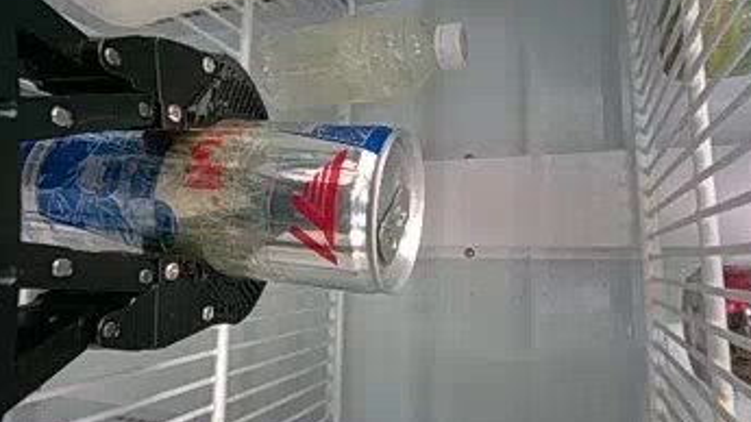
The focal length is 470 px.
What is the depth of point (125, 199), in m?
0.14
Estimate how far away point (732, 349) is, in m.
0.23
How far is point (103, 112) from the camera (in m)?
0.11
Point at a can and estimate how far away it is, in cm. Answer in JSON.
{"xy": [281, 199], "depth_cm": 12.9}
